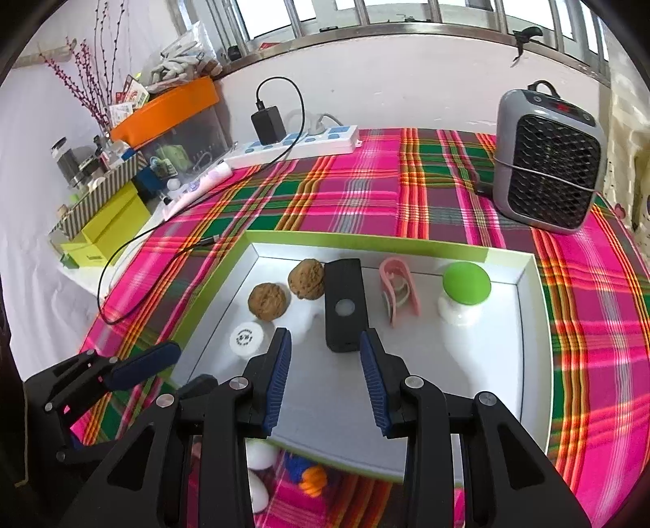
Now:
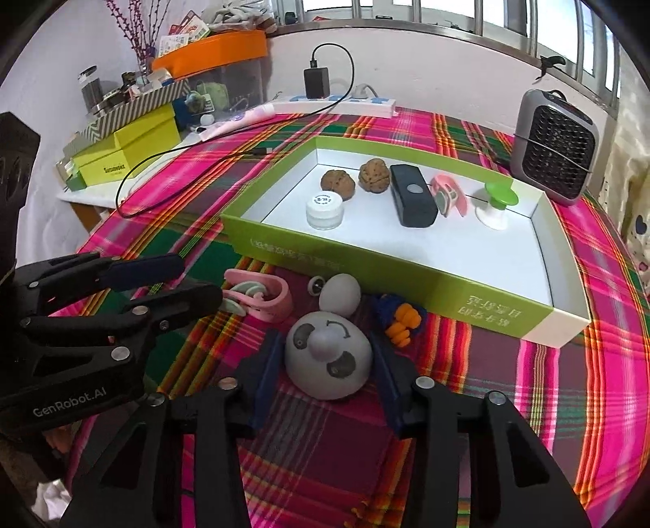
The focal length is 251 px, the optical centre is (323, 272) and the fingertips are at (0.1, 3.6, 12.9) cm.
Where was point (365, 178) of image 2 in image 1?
[293, 290]
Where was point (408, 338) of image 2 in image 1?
[318, 492]
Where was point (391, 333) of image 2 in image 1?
[301, 488]
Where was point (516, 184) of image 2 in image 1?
[491, 253]
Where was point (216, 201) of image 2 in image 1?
[170, 317]
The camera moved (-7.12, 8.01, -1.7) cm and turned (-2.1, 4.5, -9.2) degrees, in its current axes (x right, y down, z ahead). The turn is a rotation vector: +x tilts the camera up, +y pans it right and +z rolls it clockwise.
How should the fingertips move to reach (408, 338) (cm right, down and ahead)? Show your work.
Match in image 1: (318, 492)
Lens distortion: too large to triangulate
Depth ≈ 11.7 cm
Right of the camera ≈ 4.3 cm
Down from the camera ≈ 3.3 cm
Offset = (right, down, depth) − fingertips = (4.3, 3.3, 11.7) − (0.1, 3.6, 12.9) = (4.2, -0.3, -1.2) cm
Between the fingers? maybe
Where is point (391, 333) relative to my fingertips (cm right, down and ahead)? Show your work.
Match in image 1: (301, 488)
Lens distortion: too large to triangulate
Depth ≈ 11.8 cm
Right of the camera ≈ 3.3 cm
Down from the camera ≈ 3.0 cm
Offset = (right, down, depth) − fingertips = (3.3, 3.0, 11.8) − (0.1, 3.6, 12.9) = (3.2, -0.6, -1.1) cm
Between the fingers? maybe
